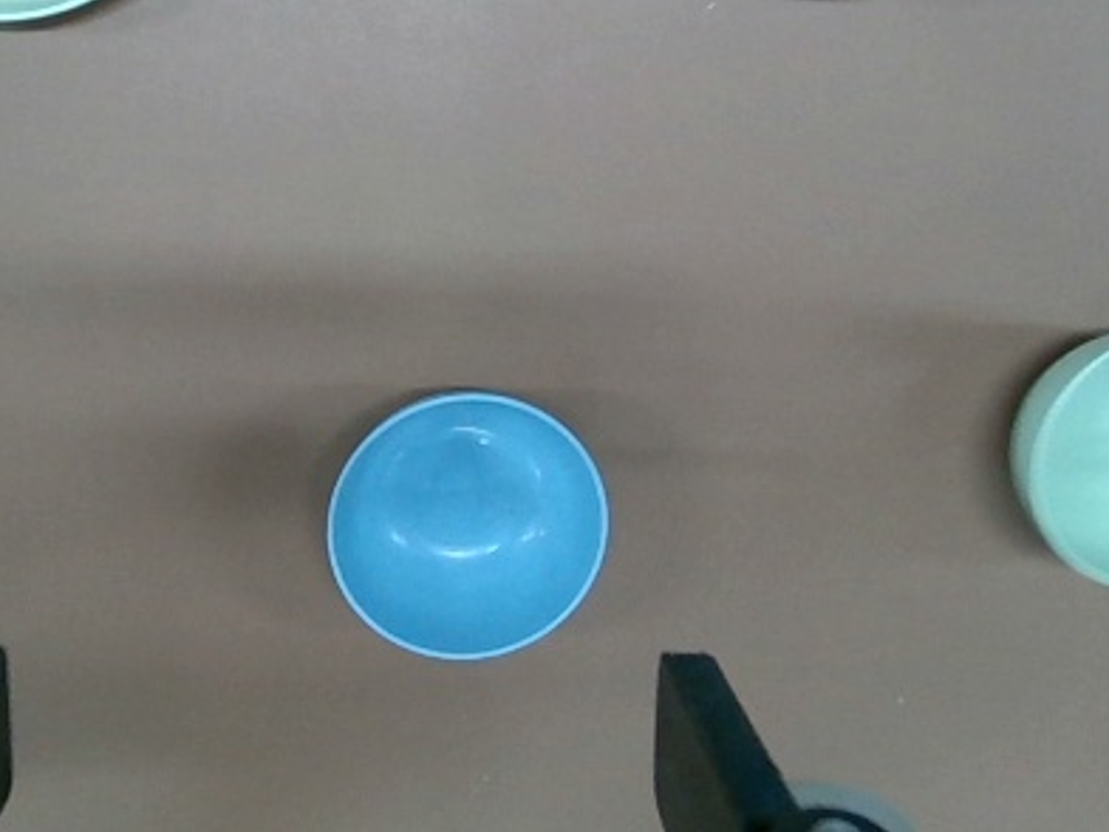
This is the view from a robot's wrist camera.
**Question:** How about the blue bowl @ (465, 524), does it exceed 6 centimetres across? Format: JSON
**Answer:** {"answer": true}

**Question:** How far back from the lens is the blue bowl @ (465, 524)? Report lengths in cm. Format: JSON
**Answer:** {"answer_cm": 56.8}

